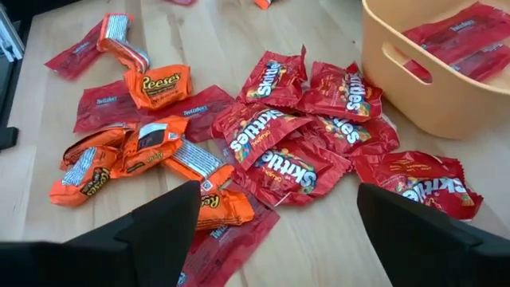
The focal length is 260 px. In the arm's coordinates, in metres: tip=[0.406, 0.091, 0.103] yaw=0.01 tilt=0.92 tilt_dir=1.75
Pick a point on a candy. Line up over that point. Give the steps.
Candy: at (272, 88)
Where the gripper would land: (299, 239)
Gap right in the picture ≈ -0.015 m
Gap up in the picture ≈ 0.139 m
Picture right, in the arm's axes = (cos(yaw), sin(yaw)) = (cos(0.01), sin(0.01)) = (1.000, 0.010)
Picture up, in the arm's axes = (-sin(yaw), cos(yaw)) = (-0.010, 1.000)
Move = gap right × picture right + gap up × picture up = -0.015 × (1.000, 0.010) + 0.139 × (-0.010, 1.000) = (-0.016, 0.139) m
New position = tip + move = (0.406, 0.091) + (-0.016, 0.139) = (0.390, 0.230) m
Distance to move = √((-0.016)² + 0.139²) = 0.140 m
Lined up already (within 0.02 m)? 0.140 ≥ 0.02, so no
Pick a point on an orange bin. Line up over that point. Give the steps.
Orange bin: at (456, 106)
Where the gripper would land: (299, 239)
Gap right in the picture ≈ 0.118 m
Gap up in the picture ≈ 0.075 m
Picture right, in the arm's axes = (cos(yaw), sin(yaw)) = (cos(0.01), sin(0.01)) = (1.000, 0.010)
Picture up, in the arm's axes = (-sin(yaw), cos(yaw)) = (-0.010, 1.000)
Move = gap right × picture right + gap up × picture up = 0.118 × (1.000, 0.010) + 0.075 × (-0.010, 1.000) = (0.117, 0.076) m
New position = tip + move = (0.406, 0.091) + (0.117, 0.076) = (0.523, 0.167) m
Distance to move = √(0.117² + 0.076²) = 0.140 m
Lined up already (within 0.02 m)? 0.140 ≥ 0.02, so no
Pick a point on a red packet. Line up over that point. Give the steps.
Red packet: at (422, 175)
Where the gripper would land: (299, 239)
Gap right in the picture ≈ 0.096 m
Gap up in the picture ≈ 0.040 m
Picture right, in the arm's axes = (cos(yaw), sin(yaw)) = (cos(0.01), sin(0.01)) = (1.000, 0.010)
Picture up, in the arm's axes = (-sin(yaw), cos(yaw)) = (-0.010, 1.000)
Move = gap right × picture right + gap up × picture up = 0.096 × (1.000, 0.010) + 0.040 × (-0.010, 1.000) = (0.096, 0.041) m
New position = tip + move = (0.406, 0.091) + (0.096, 0.041) = (0.502, 0.132) m
Distance to move = √(0.096² + 0.041²) = 0.104 m
Lined up already (within 0.02 m)? 0.104 ≥ 0.02, so no
